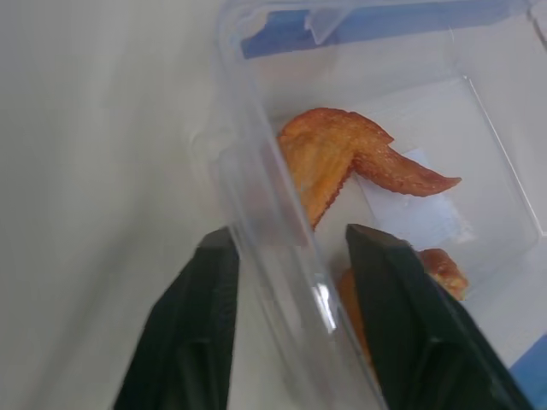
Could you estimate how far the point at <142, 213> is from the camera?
The camera is 10.7 centimetres from the point at <142, 213>.
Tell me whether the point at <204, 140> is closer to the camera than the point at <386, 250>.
Nope
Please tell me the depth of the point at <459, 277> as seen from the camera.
Depth: 14.4 centimetres.
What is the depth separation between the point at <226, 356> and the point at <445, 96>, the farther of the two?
10.5 centimetres farther.
